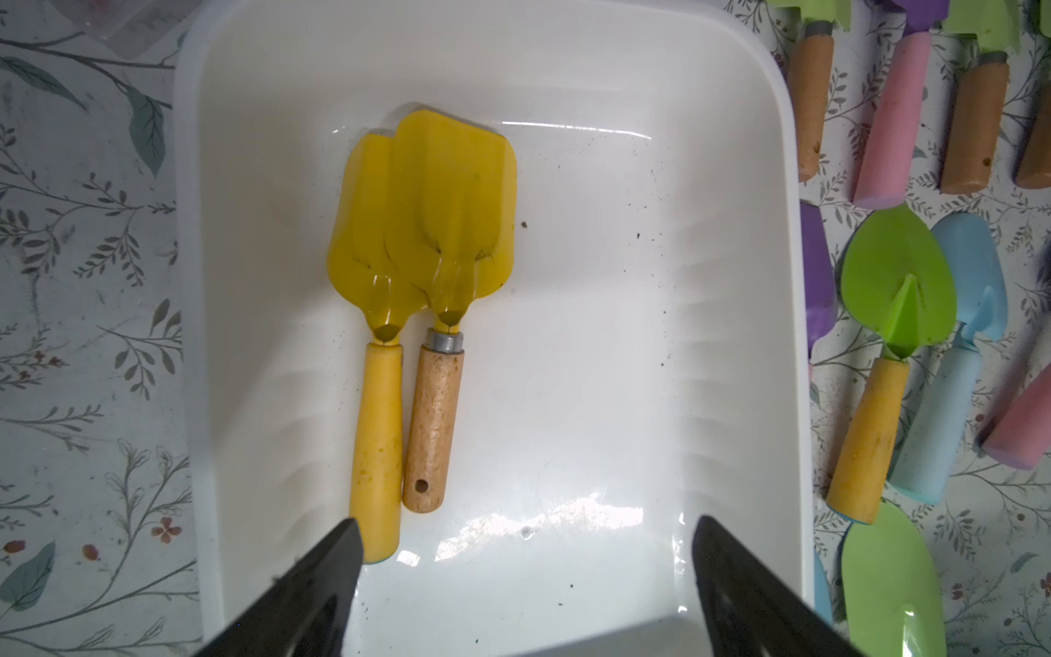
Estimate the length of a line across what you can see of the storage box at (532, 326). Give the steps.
Physical size ≈ 24.5 cm
Endpoints: (184, 329), (804, 325)
Size in pixels = √((804 − 184)² + (329 − 325)²) = 620 px
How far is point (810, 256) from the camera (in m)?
0.228
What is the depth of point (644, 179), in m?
0.225
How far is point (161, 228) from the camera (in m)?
0.184
